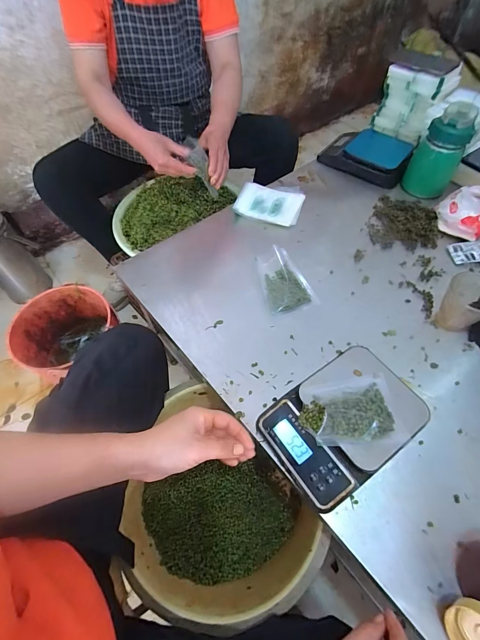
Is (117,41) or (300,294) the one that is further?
(117,41)

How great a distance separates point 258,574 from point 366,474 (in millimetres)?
297

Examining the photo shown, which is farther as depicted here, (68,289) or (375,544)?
(68,289)

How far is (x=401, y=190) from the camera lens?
82.7 centimetres

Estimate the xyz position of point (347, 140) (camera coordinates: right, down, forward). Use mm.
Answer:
(305, -511, 900)

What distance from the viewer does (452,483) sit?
449mm

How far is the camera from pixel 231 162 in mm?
1108

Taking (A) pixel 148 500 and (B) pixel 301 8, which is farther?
(B) pixel 301 8

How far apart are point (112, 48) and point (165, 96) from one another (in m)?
0.168

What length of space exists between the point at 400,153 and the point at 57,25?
3.251ft

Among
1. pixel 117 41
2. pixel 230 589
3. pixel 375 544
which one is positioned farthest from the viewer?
pixel 117 41

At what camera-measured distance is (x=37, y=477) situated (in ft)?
1.077

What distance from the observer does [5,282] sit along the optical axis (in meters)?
1.044

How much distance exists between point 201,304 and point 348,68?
79.21 inches

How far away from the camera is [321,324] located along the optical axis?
0.599 m

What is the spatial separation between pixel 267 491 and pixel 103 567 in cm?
30.1

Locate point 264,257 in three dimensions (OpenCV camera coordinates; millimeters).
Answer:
(53, -132, 665)

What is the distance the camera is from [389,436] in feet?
1.389

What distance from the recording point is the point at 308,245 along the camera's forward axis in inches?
28.10

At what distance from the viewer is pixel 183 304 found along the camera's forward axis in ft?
2.024

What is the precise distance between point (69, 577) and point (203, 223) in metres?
0.657

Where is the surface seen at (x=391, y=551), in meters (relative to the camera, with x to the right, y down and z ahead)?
(0.194, 0.295, 0.404)

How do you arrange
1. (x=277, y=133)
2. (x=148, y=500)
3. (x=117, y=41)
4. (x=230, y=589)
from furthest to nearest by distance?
(x=277, y=133) > (x=117, y=41) > (x=148, y=500) > (x=230, y=589)
